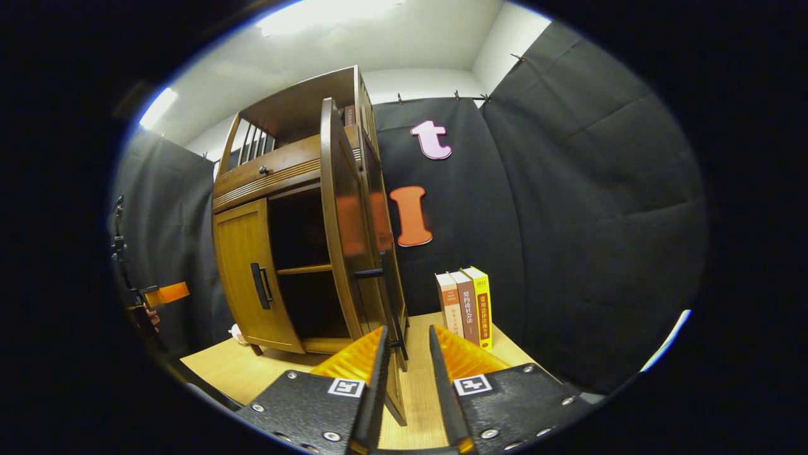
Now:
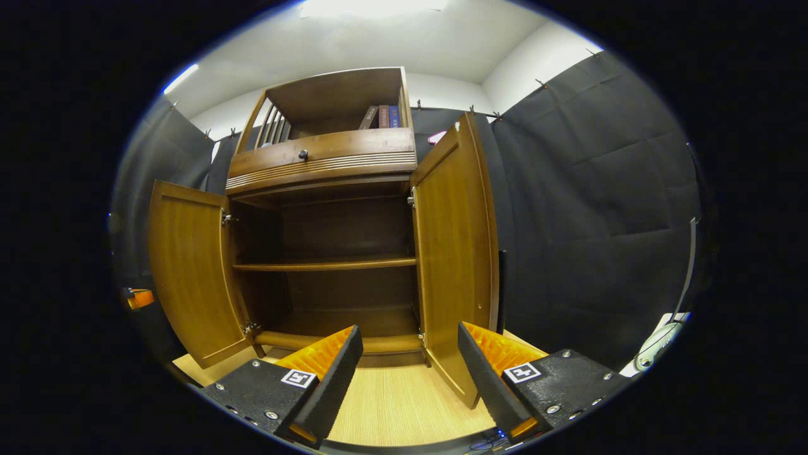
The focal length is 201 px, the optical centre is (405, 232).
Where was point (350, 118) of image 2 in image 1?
hidden
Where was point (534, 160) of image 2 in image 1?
[529, 138]
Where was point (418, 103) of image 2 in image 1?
[398, 97]
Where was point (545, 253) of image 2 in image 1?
[553, 241]
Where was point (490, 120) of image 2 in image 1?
[478, 103]
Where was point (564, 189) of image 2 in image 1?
[564, 166]
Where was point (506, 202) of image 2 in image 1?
[505, 188]
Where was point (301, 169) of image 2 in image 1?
[265, 183]
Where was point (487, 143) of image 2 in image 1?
[477, 127]
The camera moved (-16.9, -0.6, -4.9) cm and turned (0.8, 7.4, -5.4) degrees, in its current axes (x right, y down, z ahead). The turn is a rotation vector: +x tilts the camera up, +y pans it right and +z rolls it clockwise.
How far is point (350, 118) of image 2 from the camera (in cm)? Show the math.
In image 1: hidden, so can't triangulate
Depth ≈ 86.7 cm
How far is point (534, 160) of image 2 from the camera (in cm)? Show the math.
In image 1: (529, 138)
Lens distortion: too large to triangulate
Depth ≈ 91.4 cm
